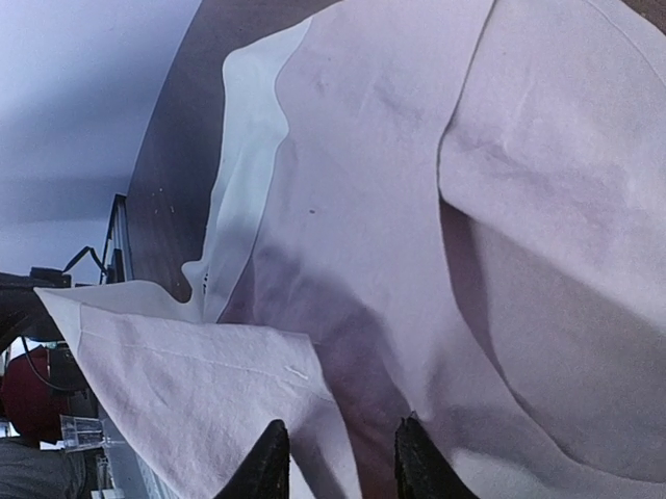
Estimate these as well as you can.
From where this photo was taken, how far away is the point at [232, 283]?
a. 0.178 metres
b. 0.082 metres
a
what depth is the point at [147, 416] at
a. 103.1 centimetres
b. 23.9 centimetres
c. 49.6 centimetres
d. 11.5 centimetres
d
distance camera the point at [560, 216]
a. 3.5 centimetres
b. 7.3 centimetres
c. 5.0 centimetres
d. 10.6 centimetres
b
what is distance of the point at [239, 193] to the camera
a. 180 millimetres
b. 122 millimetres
a
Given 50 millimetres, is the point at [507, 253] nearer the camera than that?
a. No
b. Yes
a
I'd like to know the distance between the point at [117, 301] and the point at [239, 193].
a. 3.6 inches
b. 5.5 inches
a
